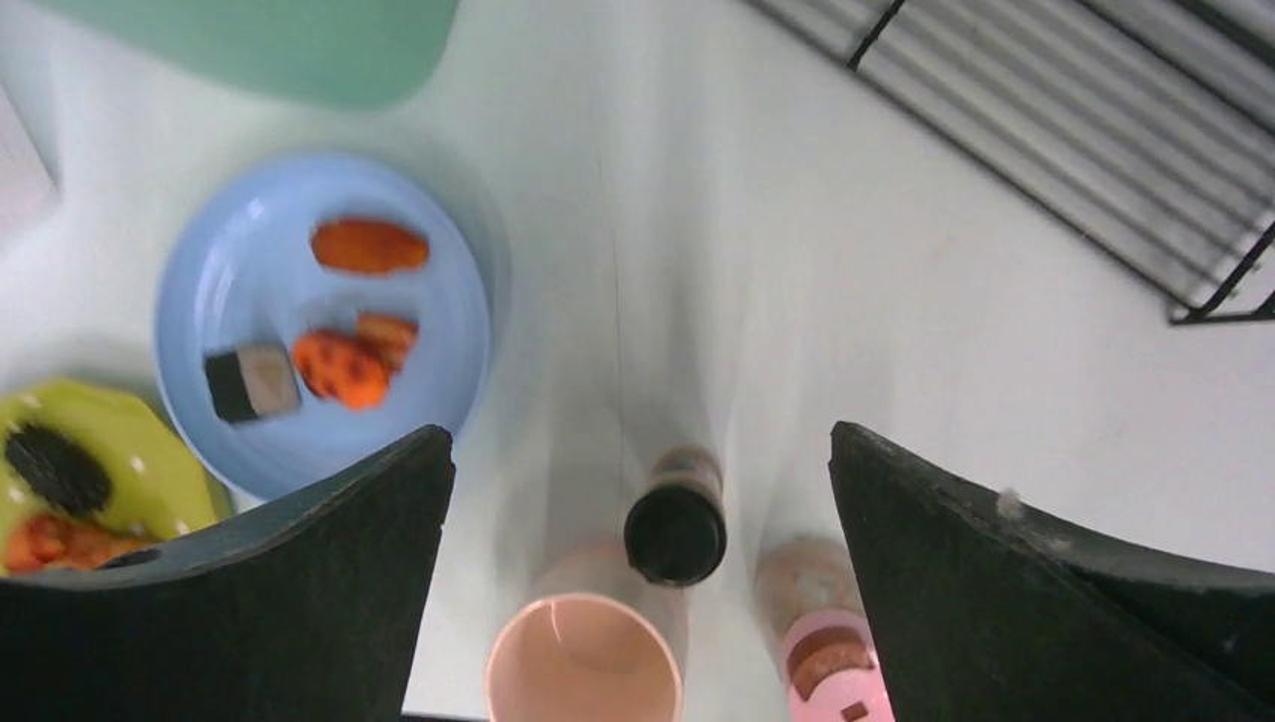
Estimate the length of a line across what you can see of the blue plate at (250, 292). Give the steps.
Physical size ≈ 19.3 cm
Edges: (158, 370), (473, 260)
Size in pixels = √((473 - 158)² + (370 - 260)²) = 334 px
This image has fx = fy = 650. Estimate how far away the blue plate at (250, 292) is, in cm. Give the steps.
Distance = focal length × physical size / size in pixels = 650 × 19.3 / 334 = 37.6 cm
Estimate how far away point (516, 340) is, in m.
0.37
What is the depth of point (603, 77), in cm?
35.5
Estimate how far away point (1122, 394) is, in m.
0.33
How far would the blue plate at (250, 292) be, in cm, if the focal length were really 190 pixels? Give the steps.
Distance = focal length × physical size / size in pixels = 190 × 19.3 / 334 = 11.0 cm
